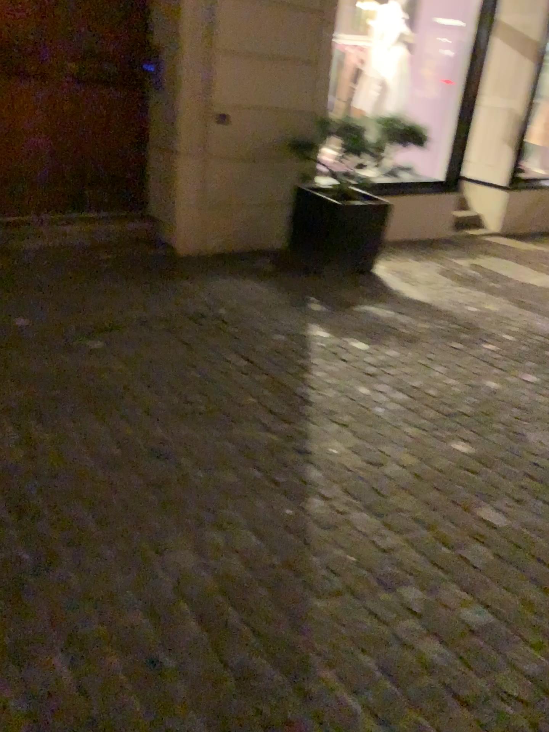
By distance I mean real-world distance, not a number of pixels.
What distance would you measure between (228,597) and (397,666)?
474 mm

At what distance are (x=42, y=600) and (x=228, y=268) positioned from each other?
3635 mm

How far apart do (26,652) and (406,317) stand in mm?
3376

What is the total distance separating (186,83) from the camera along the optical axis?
4539 millimetres

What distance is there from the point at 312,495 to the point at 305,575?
420 mm

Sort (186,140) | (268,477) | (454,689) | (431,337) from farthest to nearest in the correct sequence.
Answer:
(186,140)
(431,337)
(268,477)
(454,689)

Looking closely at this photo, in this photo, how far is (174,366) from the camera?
10.3 ft

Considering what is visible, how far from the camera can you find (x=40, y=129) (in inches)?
183

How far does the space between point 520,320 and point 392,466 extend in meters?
2.66

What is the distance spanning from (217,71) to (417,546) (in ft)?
13.1

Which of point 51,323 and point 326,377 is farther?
point 51,323

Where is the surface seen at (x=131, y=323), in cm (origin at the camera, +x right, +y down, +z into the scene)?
(-85, -21, 365)

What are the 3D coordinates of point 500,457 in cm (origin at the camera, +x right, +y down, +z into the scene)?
(94, 41, 254)

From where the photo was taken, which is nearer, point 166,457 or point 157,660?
point 157,660

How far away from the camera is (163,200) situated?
497 cm

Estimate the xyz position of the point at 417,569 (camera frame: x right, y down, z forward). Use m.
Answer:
(0.44, 0.64, 1.85)

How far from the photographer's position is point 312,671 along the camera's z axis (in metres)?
1.48

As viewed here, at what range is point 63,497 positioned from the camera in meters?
2.05

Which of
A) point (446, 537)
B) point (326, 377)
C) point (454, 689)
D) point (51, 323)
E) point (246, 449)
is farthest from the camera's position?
point (51, 323)

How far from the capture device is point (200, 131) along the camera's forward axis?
476cm

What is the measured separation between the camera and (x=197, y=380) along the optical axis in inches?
118

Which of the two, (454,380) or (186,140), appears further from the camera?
(186,140)

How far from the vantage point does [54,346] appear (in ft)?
10.7
